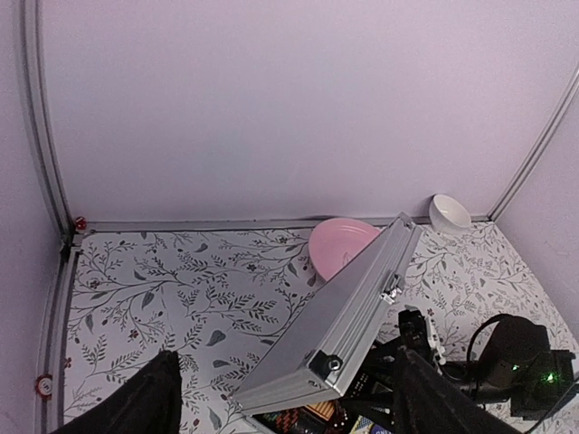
Q1. i need the depth for the point at column 363, row 113
Use mm. Digits only.
A1. 505

Q2. Tell me if the point at column 209, row 365 is farther away than the point at column 284, row 303. Answer yes or no.
A2. no

Q3. What depth would a depth sensor at the camera report for the point at column 203, row 49? Use mm. Digits only.
A3. 364

Q4. If I'm looking through this camera, how far away is the point at column 72, row 222? Use mm. Digits only.
A4. 483

Q5. Report the depth value at the point at column 322, row 126. Use mm. Digits only.
A5. 503

Q6. What's the distance from my viewpoint to the point at column 525, row 249? Use mm. Digits only.
A6. 777

Q7. Length of the straight line joining the point at column 284, row 303 and the point at column 203, row 49? Use mm. Digits only.
A7. 394

